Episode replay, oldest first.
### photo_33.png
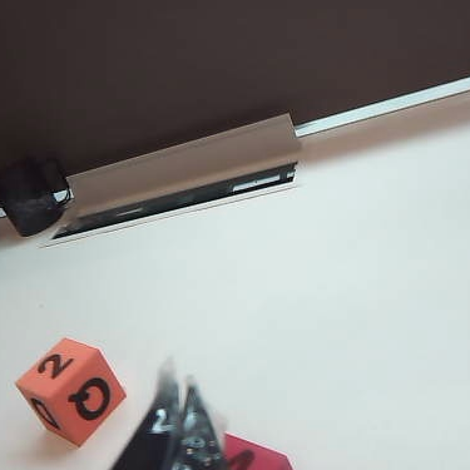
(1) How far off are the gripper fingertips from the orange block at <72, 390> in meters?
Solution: 0.371 m
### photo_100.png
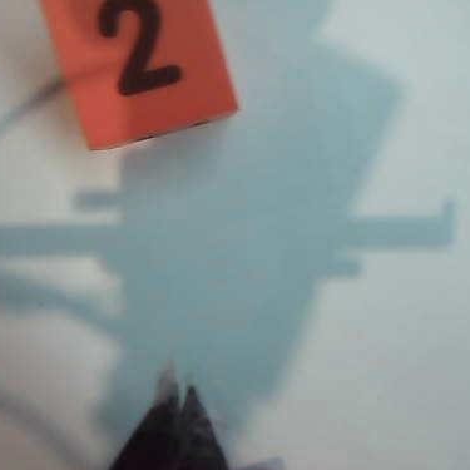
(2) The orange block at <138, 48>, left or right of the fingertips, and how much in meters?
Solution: 0.023 m to the left
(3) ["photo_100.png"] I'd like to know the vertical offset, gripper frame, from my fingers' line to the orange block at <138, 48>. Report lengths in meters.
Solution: 0.023 m up
